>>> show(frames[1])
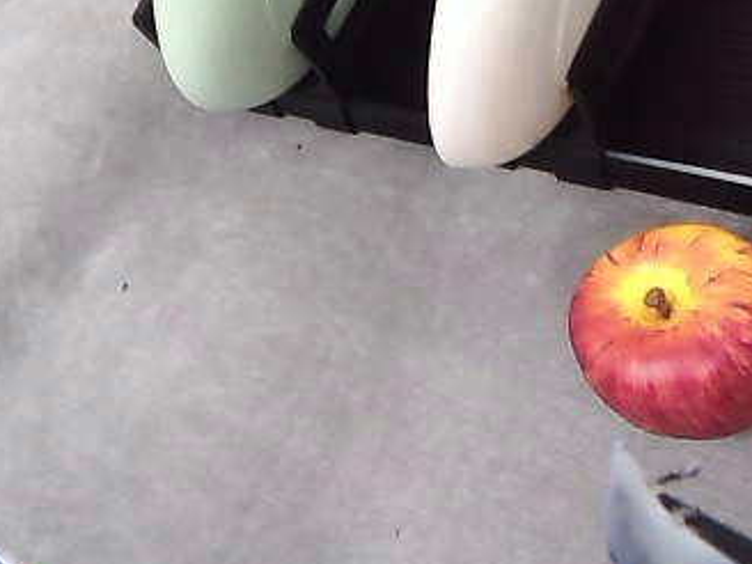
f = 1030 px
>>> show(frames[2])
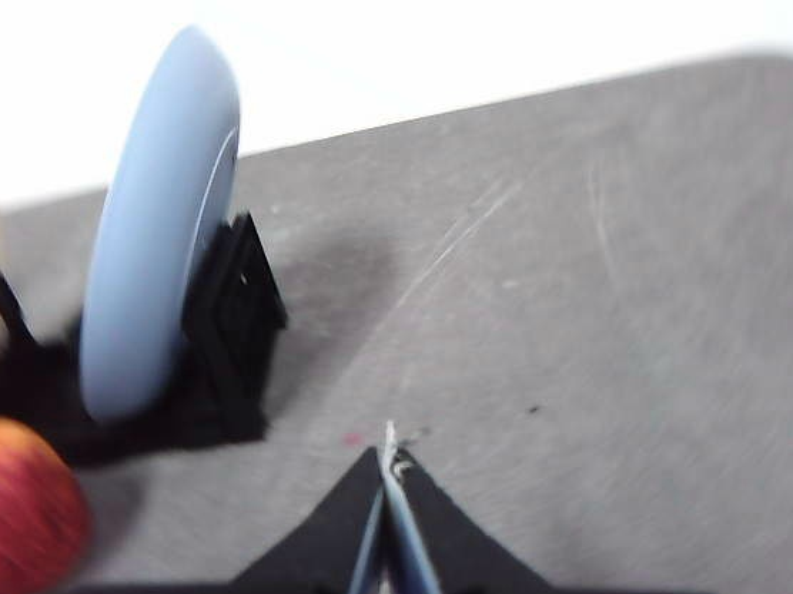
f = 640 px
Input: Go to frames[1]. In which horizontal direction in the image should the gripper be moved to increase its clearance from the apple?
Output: Left.
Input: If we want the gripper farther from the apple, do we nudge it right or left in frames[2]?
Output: Right.
